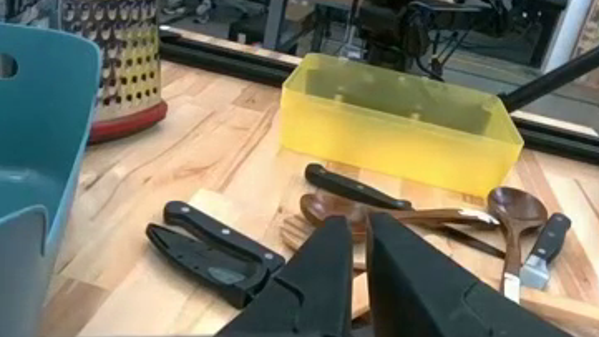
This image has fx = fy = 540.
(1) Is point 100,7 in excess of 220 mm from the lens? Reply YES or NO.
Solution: YES.
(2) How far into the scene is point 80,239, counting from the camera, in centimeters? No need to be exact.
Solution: 38 cm.
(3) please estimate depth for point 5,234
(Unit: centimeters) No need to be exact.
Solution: 19 cm.
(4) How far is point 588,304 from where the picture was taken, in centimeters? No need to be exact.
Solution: 42 cm.
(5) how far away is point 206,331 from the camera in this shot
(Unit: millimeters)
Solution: 326 mm.
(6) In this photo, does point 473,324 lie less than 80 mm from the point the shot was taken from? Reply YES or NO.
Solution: YES.
